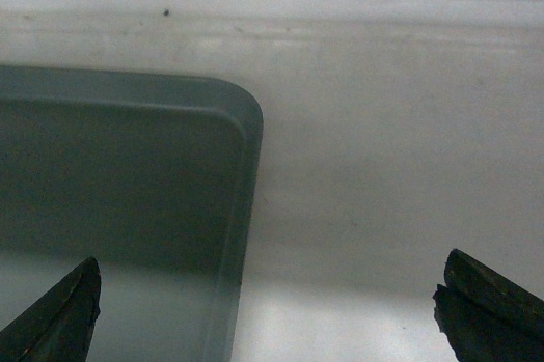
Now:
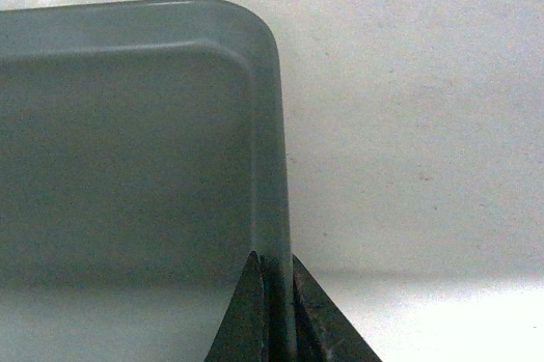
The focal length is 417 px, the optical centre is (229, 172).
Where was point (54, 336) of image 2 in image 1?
hidden
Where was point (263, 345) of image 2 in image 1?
on the gripper
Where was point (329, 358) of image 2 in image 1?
on the gripper
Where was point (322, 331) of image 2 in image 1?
on the gripper
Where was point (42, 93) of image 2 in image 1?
[97, 131]
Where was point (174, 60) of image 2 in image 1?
[195, 119]
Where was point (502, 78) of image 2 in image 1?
[425, 161]
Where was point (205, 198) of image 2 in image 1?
[201, 217]
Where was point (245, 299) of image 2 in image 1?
on the gripper
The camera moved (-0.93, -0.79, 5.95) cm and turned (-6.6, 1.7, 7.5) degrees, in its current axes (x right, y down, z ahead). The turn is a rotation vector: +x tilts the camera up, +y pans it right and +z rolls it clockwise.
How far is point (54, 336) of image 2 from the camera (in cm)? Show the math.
In image 1: hidden, so can't triangulate
Estimated depth ≈ 10.4 cm
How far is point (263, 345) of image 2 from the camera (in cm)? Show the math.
In image 1: it moves with the camera, so can't triangulate
Estimated depth ≈ 7.0 cm
